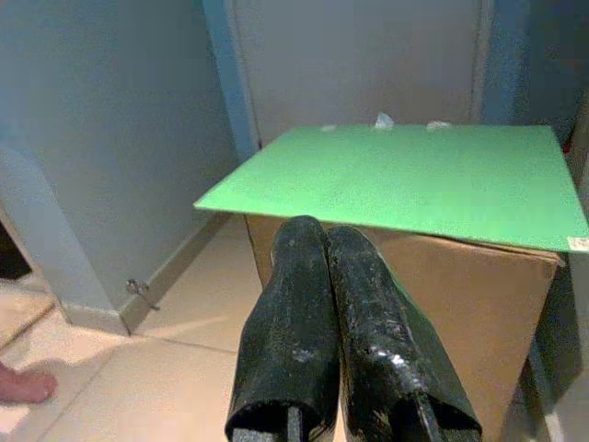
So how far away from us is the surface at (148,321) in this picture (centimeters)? 115.0 cm
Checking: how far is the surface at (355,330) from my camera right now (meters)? 0.060 m
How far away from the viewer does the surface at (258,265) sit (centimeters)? 74.7 cm
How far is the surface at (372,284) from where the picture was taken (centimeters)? 6.7 cm
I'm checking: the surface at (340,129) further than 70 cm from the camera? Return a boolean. true
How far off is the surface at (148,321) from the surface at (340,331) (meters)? 1.218 m
